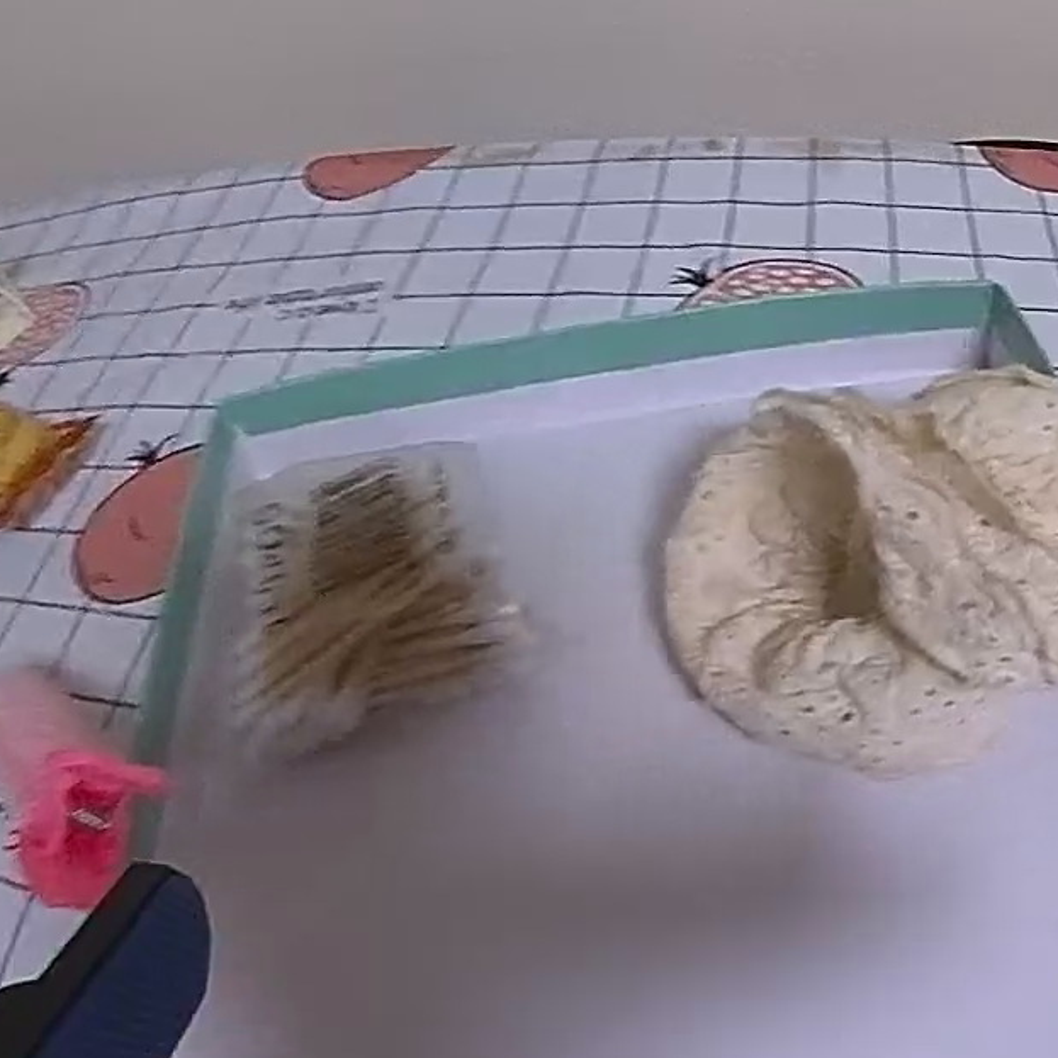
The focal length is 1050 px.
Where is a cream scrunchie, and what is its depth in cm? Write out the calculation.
Location: (872, 569)
Endpoints: (899, 407), (936, 768)
Size in pixels = √((936 - 899)² + (768 - 407)²) = 363 px
Actual size ≈ 7.7 cm
Distance from the camera = focal length × actual size / size in pixels = 1050 × 7.7 / 363 = 22.3 cm
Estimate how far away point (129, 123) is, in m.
0.505
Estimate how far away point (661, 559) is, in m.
0.266
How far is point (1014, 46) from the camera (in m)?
0.400
